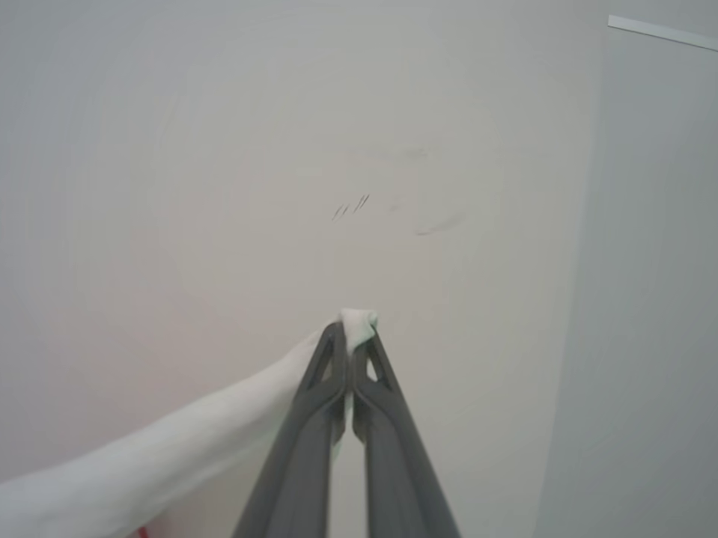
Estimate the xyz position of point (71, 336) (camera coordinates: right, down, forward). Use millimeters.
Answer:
(-282, 66, 349)

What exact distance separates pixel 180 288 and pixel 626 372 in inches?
18.72

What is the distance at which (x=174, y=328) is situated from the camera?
1.153 ft

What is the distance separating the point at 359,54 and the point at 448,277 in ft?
0.730

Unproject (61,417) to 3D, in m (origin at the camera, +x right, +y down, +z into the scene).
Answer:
(-0.296, 0.149, 0.352)

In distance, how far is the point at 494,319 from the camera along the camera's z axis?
1.193 feet

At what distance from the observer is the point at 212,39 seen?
0.332 metres

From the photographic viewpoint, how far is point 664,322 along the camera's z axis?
41.7 cm

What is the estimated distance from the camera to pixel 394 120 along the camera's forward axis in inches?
13.18

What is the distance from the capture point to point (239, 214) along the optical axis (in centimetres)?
34.1

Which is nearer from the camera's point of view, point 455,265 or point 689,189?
point 455,265

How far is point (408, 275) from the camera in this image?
1.125 ft

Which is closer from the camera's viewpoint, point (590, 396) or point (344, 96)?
point (344, 96)

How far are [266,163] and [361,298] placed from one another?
150 millimetres

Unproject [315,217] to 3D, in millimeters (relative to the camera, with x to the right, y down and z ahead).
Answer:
(-39, -46, 335)

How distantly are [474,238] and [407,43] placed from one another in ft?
0.632

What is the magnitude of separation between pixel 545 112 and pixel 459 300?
20.2 centimetres

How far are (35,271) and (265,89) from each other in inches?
11.07

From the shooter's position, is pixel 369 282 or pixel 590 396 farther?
pixel 590 396

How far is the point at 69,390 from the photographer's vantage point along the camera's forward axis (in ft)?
1.152

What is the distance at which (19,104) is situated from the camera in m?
0.330
